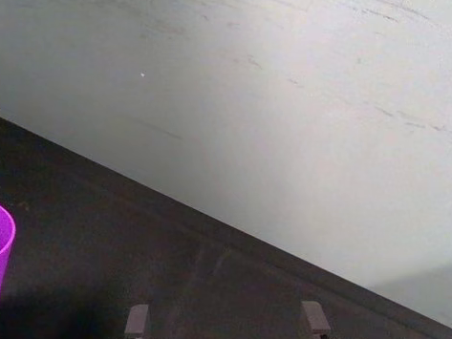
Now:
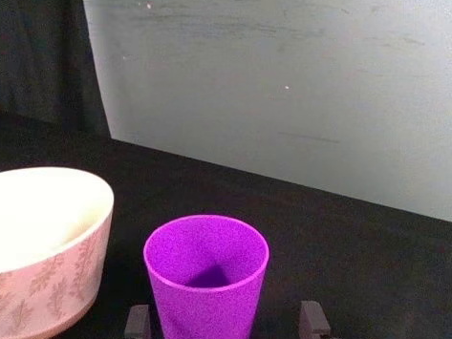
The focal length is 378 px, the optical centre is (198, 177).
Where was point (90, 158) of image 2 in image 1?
out of view
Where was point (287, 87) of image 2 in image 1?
[142, 74]
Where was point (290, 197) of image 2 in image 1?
[102, 184]
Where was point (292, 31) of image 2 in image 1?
[156, 21]
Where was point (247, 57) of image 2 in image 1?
[109, 34]
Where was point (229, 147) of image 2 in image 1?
[76, 121]
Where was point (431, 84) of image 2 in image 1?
[262, 105]
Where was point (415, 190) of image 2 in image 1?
[235, 195]
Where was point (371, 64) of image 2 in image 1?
[218, 74]
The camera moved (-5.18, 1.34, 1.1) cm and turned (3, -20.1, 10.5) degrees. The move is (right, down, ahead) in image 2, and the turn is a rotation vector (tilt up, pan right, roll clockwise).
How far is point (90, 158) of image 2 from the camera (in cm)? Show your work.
Match in image 1: out of view, so can't triangulate
Estimated depth ≈ 52.0 cm
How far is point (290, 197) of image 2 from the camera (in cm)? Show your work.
Match in image 1: (102, 184)
Lens distortion: small
With the camera's turn undone = (102, 184) rotated by (-3, 20.1, -10.5) degrees = (241, 208)
Shift in x = 241 - 290 = -49 px
Pixels from centre = 241 - 198 = 43 px
Depth = (focal length · move right - pixels from centre · move ahead) / shift = (378 · (-5.18) - 43 · 1.1) / (-49) = (-1958.04 - 47.3) / (-49) = -2005.34 / (-49) = 40.9 cm
